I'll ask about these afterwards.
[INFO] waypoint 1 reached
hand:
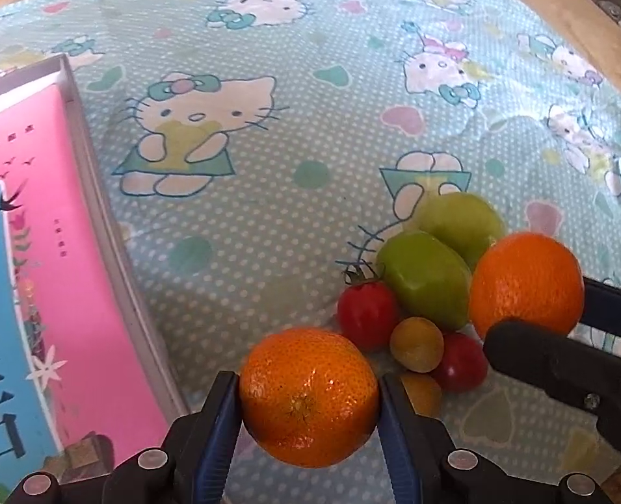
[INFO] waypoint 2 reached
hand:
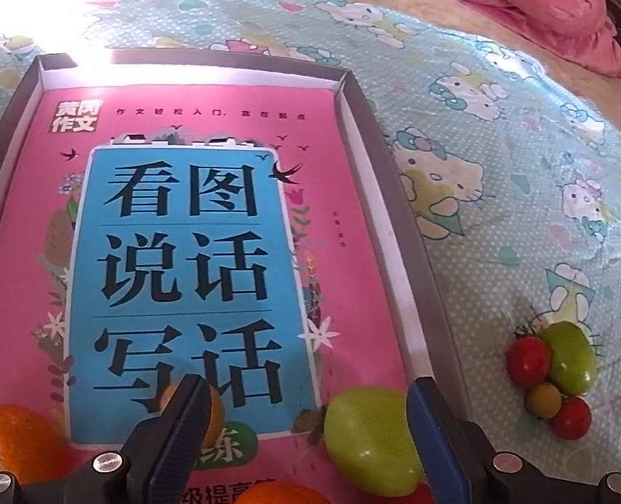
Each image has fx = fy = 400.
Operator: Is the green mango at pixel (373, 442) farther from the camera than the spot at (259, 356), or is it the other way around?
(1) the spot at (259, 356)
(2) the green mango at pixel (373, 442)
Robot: (1) the spot at (259, 356)
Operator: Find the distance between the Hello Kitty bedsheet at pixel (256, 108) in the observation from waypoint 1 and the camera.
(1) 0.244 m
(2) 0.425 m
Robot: (1) 0.244 m
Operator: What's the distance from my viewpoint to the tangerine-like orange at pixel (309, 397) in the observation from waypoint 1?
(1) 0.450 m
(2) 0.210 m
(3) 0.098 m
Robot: (3) 0.098 m
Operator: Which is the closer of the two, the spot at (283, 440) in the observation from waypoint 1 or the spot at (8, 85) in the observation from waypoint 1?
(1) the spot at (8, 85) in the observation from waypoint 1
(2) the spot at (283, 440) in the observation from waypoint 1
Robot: (2) the spot at (283, 440) in the observation from waypoint 1
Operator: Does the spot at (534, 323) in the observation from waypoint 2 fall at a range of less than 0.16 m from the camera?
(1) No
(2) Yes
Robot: (1) No
